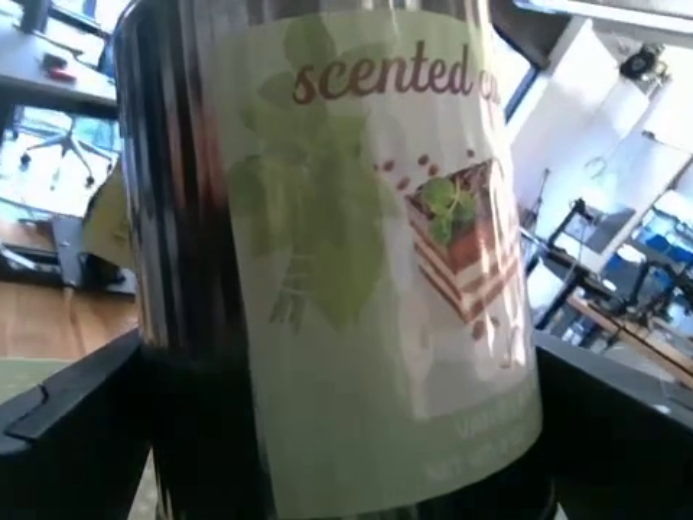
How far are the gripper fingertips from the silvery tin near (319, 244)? 4.9 cm
